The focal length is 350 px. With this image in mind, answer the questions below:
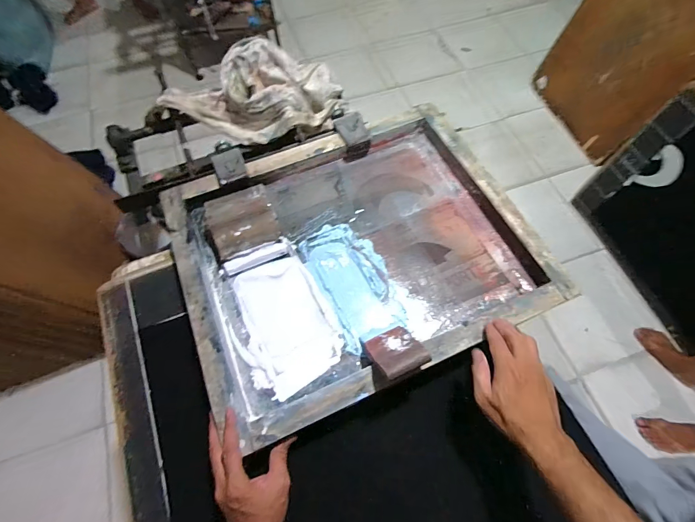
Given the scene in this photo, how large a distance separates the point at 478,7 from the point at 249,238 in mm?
2332

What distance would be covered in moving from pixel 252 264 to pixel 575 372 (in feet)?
3.987

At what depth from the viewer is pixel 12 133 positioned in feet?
3.520

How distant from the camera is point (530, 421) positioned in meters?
0.401

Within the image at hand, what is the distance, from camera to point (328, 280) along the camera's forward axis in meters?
0.592

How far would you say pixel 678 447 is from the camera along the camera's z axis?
3.639 feet

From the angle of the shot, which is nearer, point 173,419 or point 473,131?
point 173,419

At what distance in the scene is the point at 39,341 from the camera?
1276 millimetres

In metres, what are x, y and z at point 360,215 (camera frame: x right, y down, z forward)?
(0.024, -0.084, 0.651)

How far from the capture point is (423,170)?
702mm

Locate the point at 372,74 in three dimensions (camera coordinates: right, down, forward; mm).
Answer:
(147, -1095, 2079)

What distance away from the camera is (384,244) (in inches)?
24.52

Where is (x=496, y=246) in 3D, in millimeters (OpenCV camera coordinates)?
(262, -26, 622)

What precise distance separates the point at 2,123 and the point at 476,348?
1.428m

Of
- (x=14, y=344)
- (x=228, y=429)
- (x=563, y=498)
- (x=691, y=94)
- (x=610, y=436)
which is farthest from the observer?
(x=14, y=344)

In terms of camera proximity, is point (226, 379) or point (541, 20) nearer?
point (226, 379)

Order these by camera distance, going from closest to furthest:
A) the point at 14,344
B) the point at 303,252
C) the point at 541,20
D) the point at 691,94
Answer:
1. the point at 303,252
2. the point at 691,94
3. the point at 14,344
4. the point at 541,20

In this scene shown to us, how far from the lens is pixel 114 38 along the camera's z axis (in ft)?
6.759

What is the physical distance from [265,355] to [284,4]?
2.585 meters

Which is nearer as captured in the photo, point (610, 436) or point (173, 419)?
point (173, 419)

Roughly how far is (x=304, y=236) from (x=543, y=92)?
182.8cm

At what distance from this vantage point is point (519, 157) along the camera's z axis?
1714 millimetres

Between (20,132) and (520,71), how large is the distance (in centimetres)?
224.8
